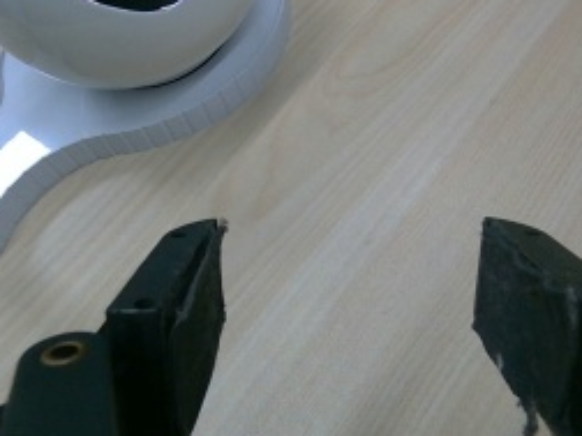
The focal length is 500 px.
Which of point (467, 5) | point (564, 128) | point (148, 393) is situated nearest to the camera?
point (148, 393)

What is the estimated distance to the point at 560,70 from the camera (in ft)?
0.742

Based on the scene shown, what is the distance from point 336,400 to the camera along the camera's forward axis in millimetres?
172

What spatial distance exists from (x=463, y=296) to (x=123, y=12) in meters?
0.163

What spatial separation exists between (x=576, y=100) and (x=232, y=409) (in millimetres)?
194

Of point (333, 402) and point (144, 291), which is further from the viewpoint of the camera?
point (333, 402)

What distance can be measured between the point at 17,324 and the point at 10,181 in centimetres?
6.8

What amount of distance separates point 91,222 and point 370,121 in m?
0.136

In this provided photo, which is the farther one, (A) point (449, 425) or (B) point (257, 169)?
(B) point (257, 169)

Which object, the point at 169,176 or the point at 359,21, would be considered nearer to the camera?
the point at 169,176

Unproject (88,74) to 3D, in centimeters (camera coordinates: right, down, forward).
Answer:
(-8.4, -6.0, 21.2)

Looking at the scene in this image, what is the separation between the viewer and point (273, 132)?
23.9cm

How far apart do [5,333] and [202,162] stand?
11.0cm

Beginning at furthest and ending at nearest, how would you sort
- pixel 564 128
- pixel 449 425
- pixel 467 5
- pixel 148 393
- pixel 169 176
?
pixel 467 5
pixel 169 176
pixel 564 128
pixel 449 425
pixel 148 393

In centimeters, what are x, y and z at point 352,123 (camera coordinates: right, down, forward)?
(2.9, -4.4, 23.3)

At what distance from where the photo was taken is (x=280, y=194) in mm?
220

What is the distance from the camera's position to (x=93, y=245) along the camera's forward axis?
0.225 meters

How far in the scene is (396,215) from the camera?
0.204 m

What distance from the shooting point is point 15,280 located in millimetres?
225

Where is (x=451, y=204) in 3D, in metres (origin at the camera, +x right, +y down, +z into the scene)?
(0.066, -0.006, 0.202)

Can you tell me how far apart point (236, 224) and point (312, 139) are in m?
0.054

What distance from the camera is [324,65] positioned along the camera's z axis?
0.837ft

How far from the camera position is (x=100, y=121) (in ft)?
0.802
